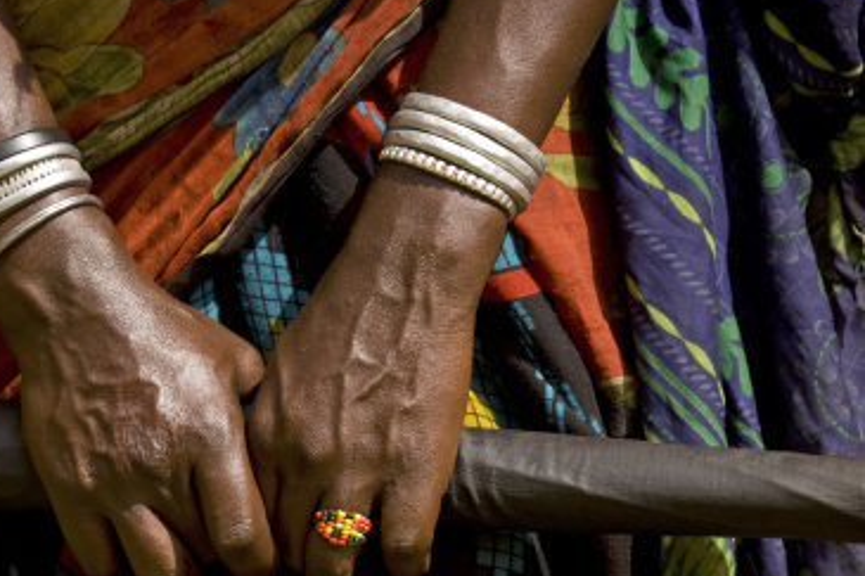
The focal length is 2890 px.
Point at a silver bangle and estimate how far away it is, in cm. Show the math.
Pixel: (479, 124)
Opposite edges: (411, 91), (546, 157)
Apparent span = sqrt((546 - 411)^2 + (157 - 91)^2) = 150 px
Real span ≈ 5.8 cm
Depth = focal length * real span / apparent span = 2890 * 5.8 / 150 = 111.7 cm
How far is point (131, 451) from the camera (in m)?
1.117
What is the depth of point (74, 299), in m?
1.124
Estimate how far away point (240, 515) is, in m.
1.110
